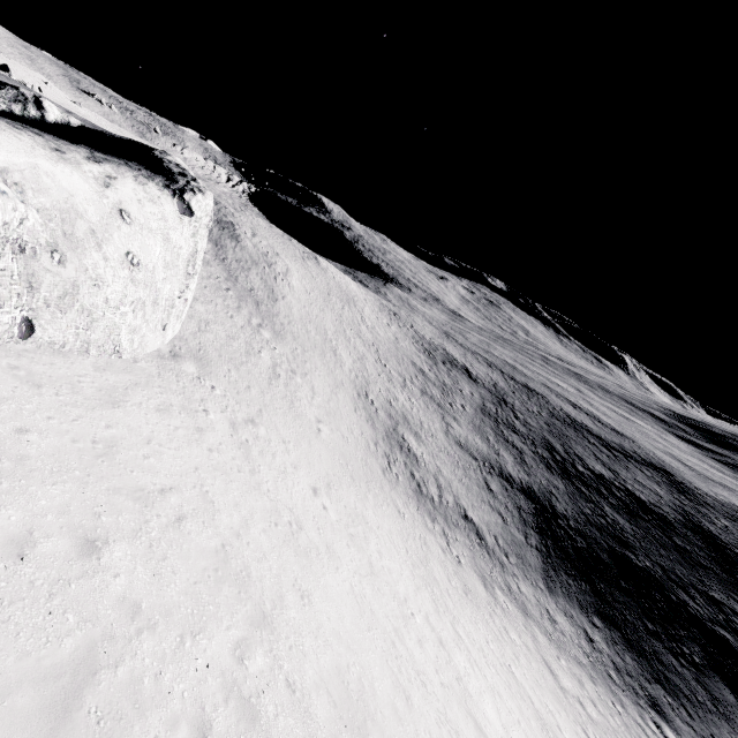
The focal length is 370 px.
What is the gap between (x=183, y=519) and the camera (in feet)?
32.0

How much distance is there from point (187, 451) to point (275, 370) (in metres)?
15.2

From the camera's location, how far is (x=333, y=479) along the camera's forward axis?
75.0 ft

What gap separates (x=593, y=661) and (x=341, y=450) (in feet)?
82.2

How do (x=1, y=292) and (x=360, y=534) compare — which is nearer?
(x=1, y=292)

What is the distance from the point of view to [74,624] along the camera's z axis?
578 centimetres

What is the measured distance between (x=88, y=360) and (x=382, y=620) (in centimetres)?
1403

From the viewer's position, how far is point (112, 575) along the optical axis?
22.7 feet

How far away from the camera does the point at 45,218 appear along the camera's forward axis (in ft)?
34.0

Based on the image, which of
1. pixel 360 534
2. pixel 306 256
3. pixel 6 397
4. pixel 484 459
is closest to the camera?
pixel 6 397

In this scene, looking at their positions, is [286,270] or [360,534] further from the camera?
[286,270]

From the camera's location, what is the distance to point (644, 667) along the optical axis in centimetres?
2983

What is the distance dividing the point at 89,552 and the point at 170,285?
12741mm

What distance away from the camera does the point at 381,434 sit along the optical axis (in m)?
35.3

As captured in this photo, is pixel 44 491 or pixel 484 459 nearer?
pixel 44 491

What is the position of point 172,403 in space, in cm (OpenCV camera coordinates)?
(-775, 134, 1455)

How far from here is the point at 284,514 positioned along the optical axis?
14641mm

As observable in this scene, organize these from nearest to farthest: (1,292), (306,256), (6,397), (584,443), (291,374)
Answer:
(6,397), (1,292), (291,374), (306,256), (584,443)

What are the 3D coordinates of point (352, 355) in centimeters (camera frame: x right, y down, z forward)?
(-195, -155, 4306)

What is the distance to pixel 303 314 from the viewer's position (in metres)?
39.6

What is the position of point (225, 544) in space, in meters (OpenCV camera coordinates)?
(-3.98, 4.88, 10.23)

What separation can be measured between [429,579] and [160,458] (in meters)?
18.4

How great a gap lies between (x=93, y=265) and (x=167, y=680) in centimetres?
1169
